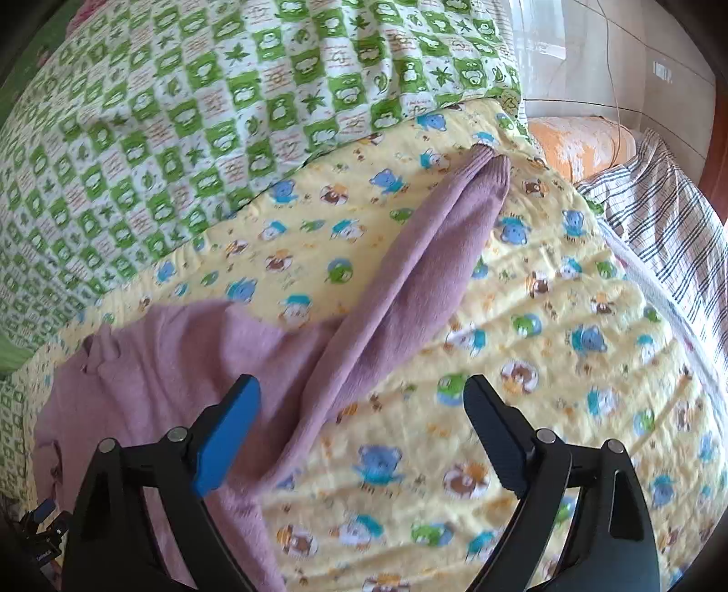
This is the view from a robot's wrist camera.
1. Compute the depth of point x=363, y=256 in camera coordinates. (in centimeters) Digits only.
24.5
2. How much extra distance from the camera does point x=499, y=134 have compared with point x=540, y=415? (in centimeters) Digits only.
11.1
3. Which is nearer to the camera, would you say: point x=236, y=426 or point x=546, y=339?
point x=236, y=426
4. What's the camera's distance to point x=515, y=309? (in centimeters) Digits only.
21.2
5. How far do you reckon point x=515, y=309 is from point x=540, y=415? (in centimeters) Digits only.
9.2
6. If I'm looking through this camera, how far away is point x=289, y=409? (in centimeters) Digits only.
17.6
